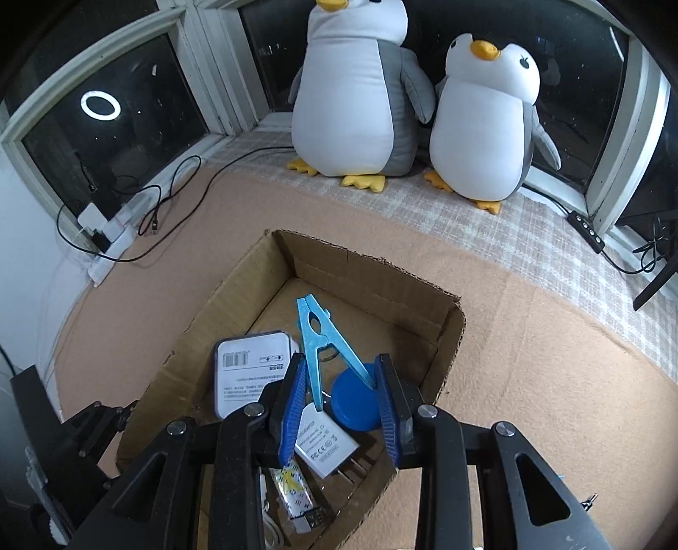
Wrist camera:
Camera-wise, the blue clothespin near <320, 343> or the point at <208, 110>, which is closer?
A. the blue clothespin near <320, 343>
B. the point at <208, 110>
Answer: A.
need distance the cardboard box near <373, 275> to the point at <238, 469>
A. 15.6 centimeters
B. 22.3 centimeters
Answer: A.
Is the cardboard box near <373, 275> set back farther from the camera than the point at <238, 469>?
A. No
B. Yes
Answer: B.
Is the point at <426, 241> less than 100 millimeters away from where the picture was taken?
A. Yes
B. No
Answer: B.
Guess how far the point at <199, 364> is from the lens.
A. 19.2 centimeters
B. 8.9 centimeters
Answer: A.
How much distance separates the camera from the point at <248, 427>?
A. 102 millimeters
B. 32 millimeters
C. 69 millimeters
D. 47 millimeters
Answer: C.
